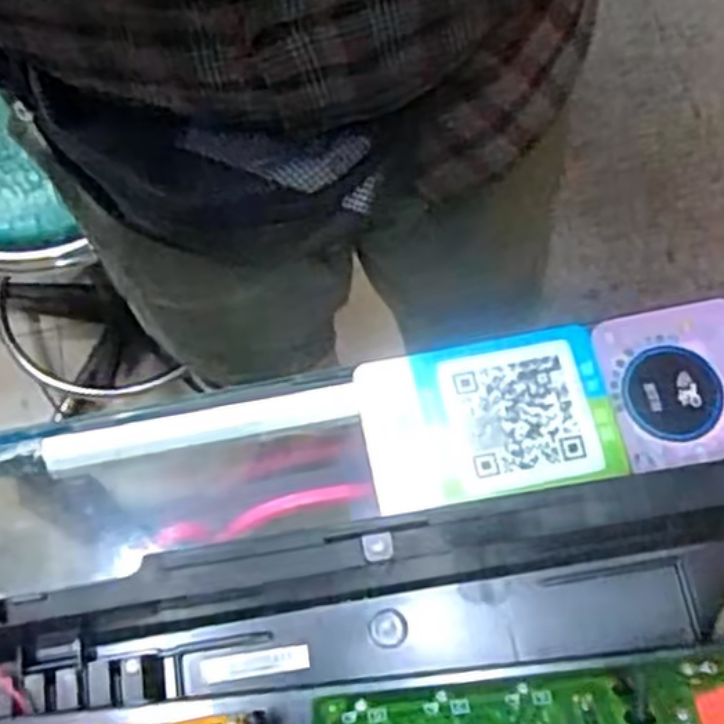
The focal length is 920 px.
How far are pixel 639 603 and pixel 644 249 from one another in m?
1.233

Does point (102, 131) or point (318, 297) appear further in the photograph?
point (318, 297)

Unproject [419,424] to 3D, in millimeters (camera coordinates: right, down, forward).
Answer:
(30, 33, 478)

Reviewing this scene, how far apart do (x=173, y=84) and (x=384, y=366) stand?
6.90 inches

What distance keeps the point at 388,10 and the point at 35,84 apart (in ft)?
0.790

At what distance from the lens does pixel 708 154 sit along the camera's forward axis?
167.9cm

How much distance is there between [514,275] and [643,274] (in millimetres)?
864

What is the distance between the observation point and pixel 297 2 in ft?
1.110

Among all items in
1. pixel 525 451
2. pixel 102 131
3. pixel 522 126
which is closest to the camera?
pixel 525 451

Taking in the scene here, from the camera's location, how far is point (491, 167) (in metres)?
0.620

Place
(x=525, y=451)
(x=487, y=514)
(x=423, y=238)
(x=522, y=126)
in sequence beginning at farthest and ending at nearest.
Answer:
(x=423, y=238) → (x=522, y=126) → (x=525, y=451) → (x=487, y=514)

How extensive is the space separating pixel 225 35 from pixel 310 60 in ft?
0.149

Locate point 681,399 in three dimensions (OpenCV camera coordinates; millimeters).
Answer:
(167, 20, 477)

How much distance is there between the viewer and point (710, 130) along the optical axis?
1701mm

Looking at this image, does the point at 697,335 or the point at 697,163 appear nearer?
the point at 697,335

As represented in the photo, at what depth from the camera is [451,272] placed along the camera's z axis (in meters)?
0.754

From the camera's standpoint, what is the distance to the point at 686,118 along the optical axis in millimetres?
1709

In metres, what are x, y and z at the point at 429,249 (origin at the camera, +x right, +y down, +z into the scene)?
(0.053, -0.089, 0.728)

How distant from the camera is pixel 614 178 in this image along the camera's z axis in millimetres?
1644

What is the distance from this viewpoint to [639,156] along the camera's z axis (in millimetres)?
1664

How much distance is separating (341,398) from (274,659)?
0.445 feet

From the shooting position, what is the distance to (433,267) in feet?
2.464

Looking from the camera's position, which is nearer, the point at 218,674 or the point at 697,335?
the point at 218,674
